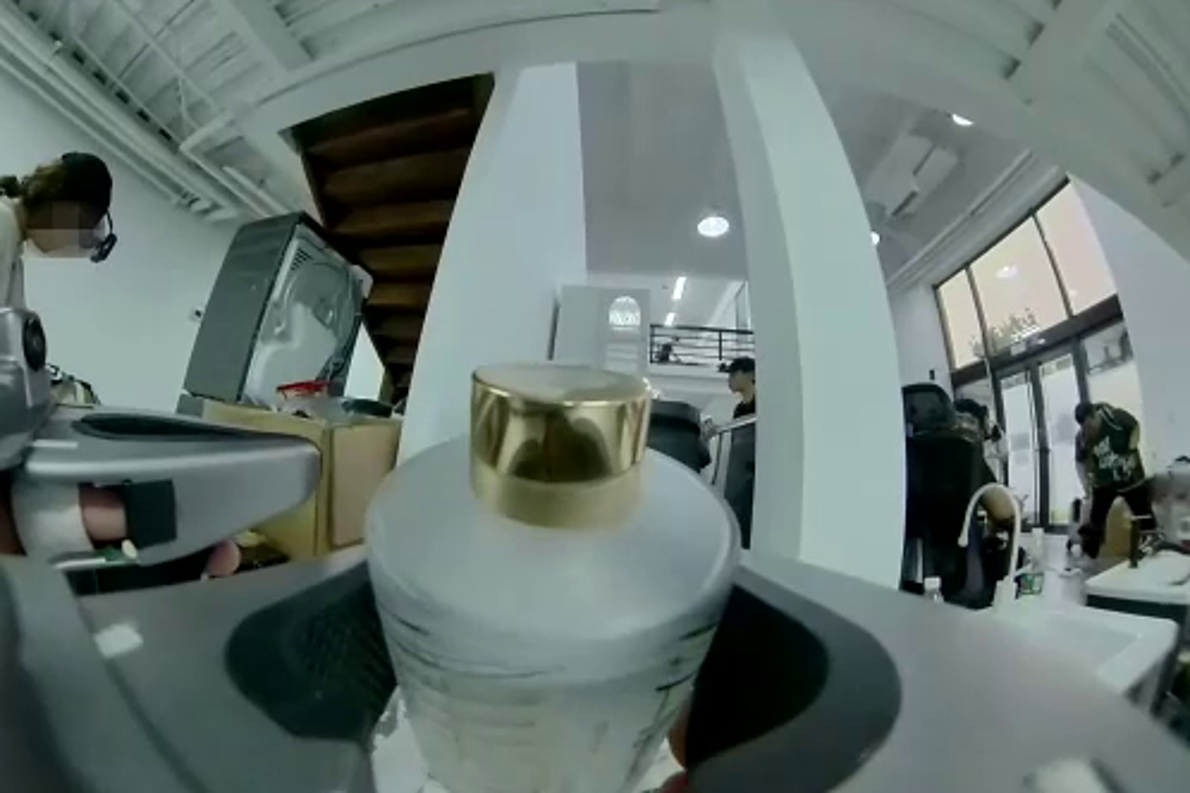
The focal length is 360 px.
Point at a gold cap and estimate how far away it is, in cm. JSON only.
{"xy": [560, 443], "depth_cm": 5.4}
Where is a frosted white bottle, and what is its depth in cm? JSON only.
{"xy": [548, 634], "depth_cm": 4.4}
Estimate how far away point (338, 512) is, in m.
0.665
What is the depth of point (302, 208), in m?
2.271
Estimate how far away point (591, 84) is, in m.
3.643
